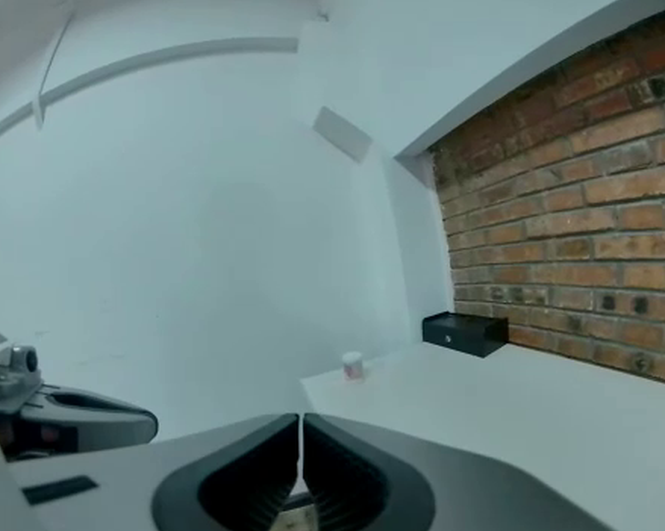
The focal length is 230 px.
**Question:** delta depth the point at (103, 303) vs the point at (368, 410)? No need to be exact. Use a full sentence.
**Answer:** Compared with the point at (368, 410), the point at (103, 303) is farther from the lens by 16 cm.

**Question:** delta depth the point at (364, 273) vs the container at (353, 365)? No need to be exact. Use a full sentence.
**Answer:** Compared with the container at (353, 365), the point at (364, 273) is farther from the lens by 34 cm.

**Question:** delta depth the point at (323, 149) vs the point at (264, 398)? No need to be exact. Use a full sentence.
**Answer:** Compared with the point at (264, 398), the point at (323, 149) is farther from the lens by 17 cm.

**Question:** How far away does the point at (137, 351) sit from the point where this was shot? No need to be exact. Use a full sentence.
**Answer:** The distance from the camera to the point at (137, 351) is 58 cm.

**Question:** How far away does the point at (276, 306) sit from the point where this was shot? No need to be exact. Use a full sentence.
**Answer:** The depth of the point at (276, 306) is 75 cm.

